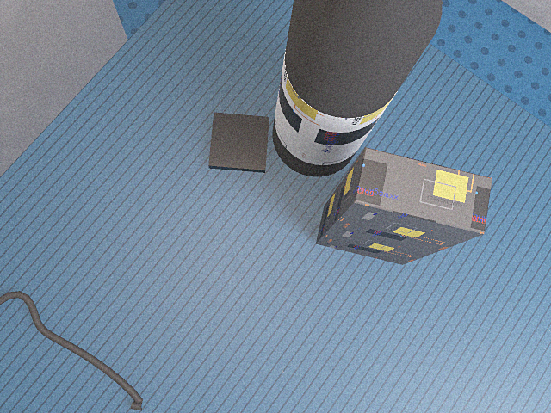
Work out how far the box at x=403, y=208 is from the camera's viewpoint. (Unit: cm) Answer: around 34.3 cm
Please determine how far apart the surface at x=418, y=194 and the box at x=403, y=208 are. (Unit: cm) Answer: around 1.5 cm
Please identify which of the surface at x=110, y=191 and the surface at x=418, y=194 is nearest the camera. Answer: the surface at x=418, y=194
